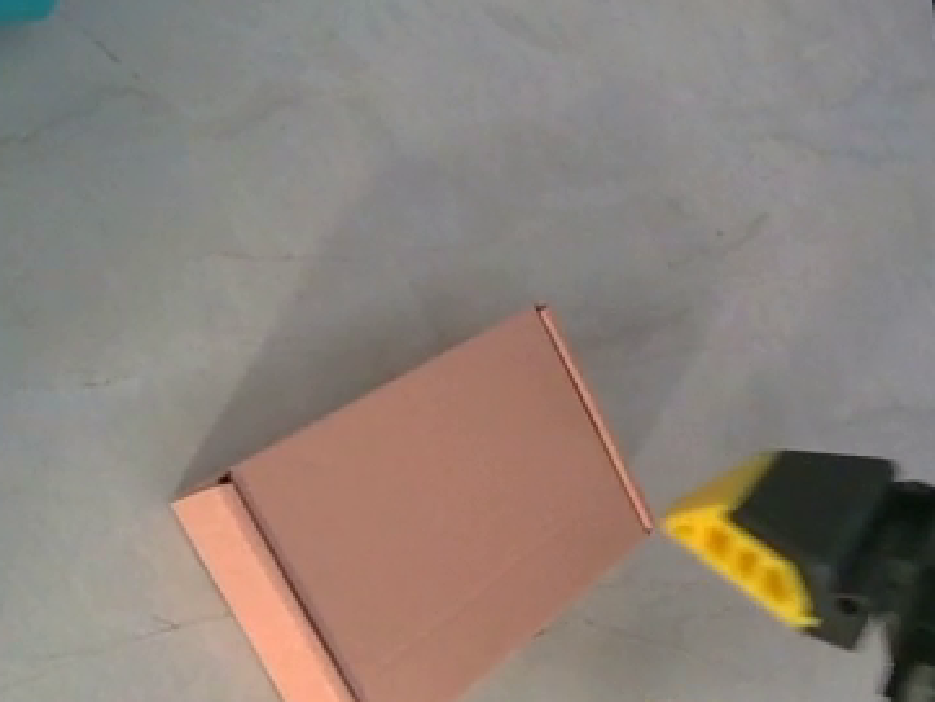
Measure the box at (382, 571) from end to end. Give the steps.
Physical span ~ 15.2 cm
Endpoints: (254, 645), (611, 440)
Apparent span = sqrt((611 - 254)**2 + (645 - 440)**2) = 412 px
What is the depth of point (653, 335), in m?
0.491
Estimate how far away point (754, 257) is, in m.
0.555
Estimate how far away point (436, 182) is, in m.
0.420
